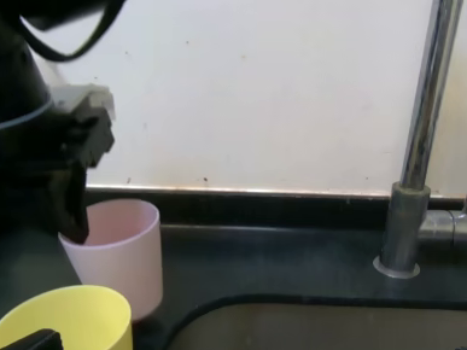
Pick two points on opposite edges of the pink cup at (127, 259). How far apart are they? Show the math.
Actual span ≈ 6.5 cm
Edge pixels: (72, 263), (161, 257)
Span in the image = sqrt((161 - 72)^2 + (263 - 257)^2) = 89 px
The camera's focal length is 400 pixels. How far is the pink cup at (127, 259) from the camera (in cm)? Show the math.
Depth = focal length * actual span / span in the image = 400 * 6.5 / 89 = 29.2 cm
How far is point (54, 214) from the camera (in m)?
0.255
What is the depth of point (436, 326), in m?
0.378
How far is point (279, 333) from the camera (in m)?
0.377
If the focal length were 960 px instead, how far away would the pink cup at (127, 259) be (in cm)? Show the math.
Depth = focal length * actual span / span in the image = 960 * 6.5 / 89 = 70.1 cm
